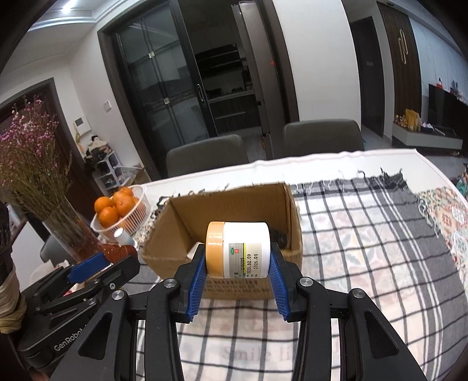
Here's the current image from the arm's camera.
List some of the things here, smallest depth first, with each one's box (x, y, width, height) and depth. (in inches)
- cardboard box: [142, 183, 160, 117]; 14.9 in
- orange fruit: [98, 207, 21, 21]; 18.1 in
- orange fruit: [115, 195, 20, 22]; 19.2 in
- orange fruit: [112, 190, 16, 16]; 20.5 in
- white plastic basket: [91, 185, 59, 58]; 21.2 in
- orange fruit: [94, 196, 18, 18]; 21.5 in
- gray chair: [283, 119, 81, 38]; 26.6 in
- gray chair: [166, 135, 83, 42]; 28.0 in

